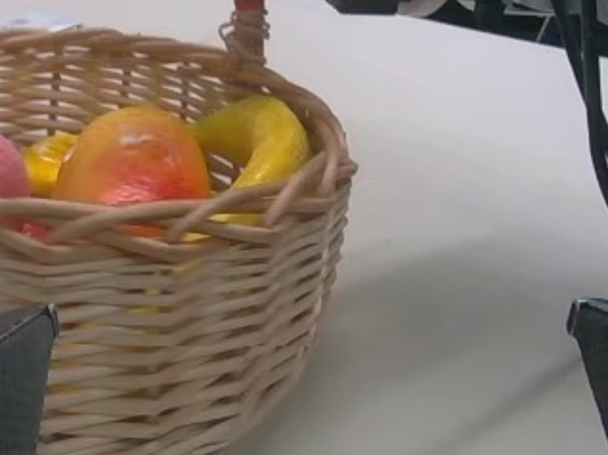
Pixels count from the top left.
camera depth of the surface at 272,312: 23 cm
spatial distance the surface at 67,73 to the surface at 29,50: 2 cm
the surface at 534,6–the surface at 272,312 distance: 19 cm
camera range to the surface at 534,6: 34 cm
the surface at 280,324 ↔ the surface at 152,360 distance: 5 cm
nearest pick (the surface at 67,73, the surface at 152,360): the surface at 152,360
